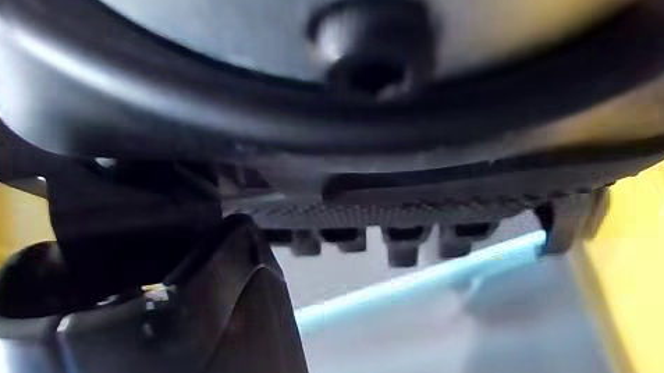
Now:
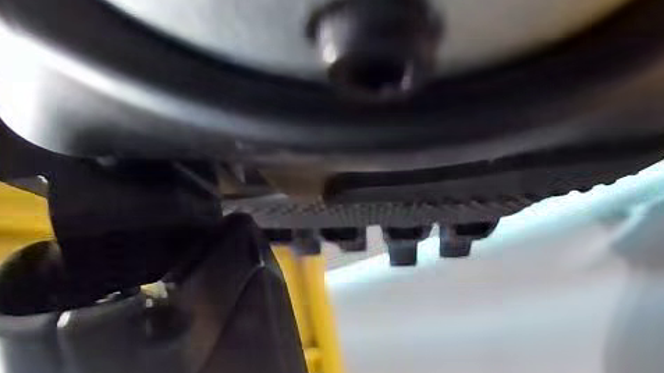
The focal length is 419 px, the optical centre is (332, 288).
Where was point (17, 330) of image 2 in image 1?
on the gripper
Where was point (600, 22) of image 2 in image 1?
on the gripper
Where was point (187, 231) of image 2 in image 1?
on the gripper
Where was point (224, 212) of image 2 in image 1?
on the gripper
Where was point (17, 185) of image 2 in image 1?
on the gripper
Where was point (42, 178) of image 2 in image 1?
on the gripper
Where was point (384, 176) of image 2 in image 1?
on the gripper
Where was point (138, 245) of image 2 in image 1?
on the gripper
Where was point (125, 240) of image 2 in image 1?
on the gripper
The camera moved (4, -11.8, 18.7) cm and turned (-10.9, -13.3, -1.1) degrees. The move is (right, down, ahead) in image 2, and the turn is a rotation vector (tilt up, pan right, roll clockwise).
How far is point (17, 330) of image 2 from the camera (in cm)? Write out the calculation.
Same point in image 1: it moves with the camera, so can't triangulate
Depth ~ 5.7 cm
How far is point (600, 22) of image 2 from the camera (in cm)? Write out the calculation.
Same point in image 1: it moves with the camera, so can't triangulate
Depth ~ 5.4 cm
